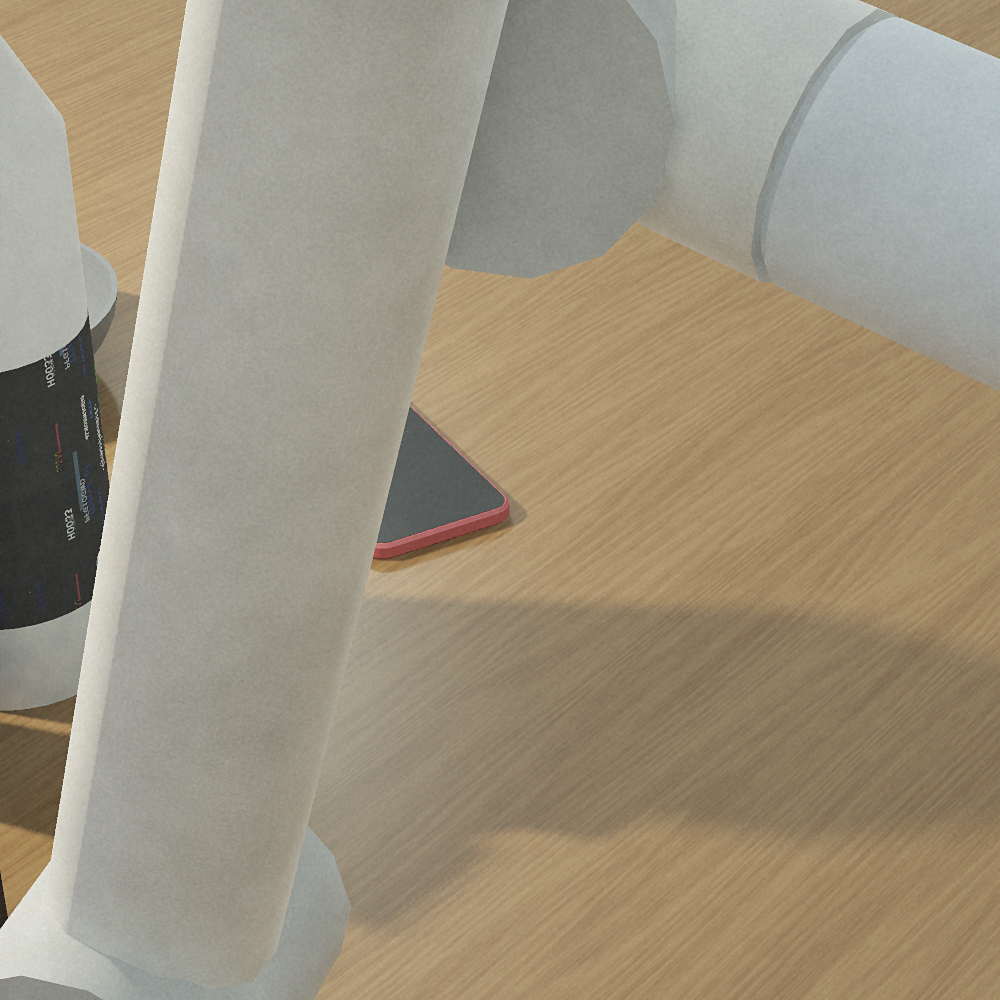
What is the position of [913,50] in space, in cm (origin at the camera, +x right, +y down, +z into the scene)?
(8.2, -8.9, 49.3)

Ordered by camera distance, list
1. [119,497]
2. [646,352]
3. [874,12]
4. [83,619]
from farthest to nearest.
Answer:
[646,352] → [83,619] → [119,497] → [874,12]

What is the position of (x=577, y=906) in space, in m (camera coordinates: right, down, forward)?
(0.028, 0.147, 0.904)

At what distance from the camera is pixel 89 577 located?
997 millimetres

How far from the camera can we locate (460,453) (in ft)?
3.783

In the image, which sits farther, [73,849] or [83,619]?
[83,619]

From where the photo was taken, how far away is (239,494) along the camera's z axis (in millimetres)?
521

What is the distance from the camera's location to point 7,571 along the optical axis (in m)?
0.972

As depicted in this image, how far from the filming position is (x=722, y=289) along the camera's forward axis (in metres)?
1.299

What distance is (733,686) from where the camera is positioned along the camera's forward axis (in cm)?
101.3

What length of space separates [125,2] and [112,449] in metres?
0.569

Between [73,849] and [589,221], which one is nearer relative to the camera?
[589,221]

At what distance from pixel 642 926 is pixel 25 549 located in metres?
0.281

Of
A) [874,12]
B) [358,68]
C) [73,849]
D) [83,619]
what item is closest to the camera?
[358,68]

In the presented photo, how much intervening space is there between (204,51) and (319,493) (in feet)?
0.327

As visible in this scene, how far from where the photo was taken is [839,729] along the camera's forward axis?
0.988m

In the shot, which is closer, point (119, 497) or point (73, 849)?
point (119, 497)

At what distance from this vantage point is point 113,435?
1.187 meters

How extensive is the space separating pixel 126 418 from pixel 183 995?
15.9 cm

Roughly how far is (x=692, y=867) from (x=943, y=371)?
391 mm

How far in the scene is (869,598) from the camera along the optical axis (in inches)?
41.85

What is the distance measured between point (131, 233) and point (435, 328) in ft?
0.667

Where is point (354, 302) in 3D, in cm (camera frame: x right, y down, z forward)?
(-2.9, -3.9, 49.4)
